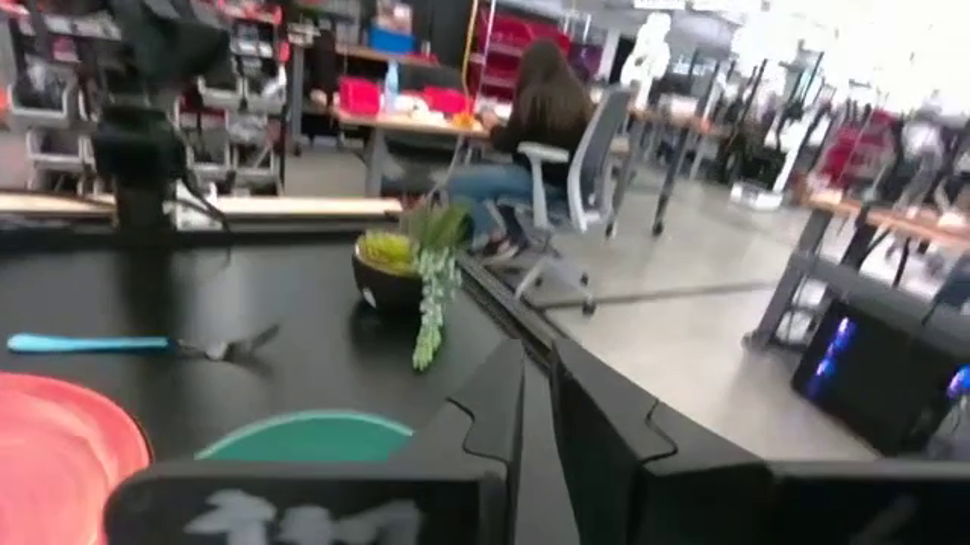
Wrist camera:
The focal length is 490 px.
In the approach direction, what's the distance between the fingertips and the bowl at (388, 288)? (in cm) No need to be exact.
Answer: 37
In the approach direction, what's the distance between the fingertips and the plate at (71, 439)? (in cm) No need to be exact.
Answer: 14
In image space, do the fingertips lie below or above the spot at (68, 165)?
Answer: below
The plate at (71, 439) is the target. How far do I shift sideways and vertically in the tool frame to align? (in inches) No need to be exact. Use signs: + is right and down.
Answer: (-10, 6)
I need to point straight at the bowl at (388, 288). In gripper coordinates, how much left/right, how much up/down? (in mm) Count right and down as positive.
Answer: (-112, 134)
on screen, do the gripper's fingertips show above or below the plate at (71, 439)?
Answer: above
